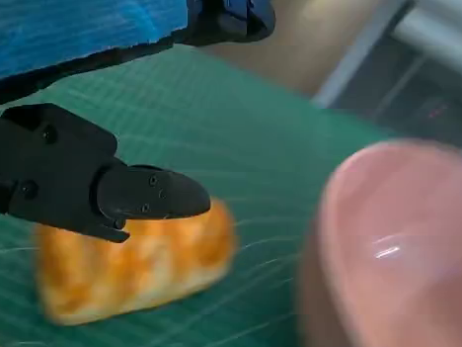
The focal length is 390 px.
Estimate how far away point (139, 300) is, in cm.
20.3
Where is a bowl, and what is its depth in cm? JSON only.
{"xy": [416, 270], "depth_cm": 28.2}
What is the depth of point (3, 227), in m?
0.233
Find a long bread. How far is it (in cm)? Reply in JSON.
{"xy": [130, 264], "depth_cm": 19.9}
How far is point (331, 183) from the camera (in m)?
0.208
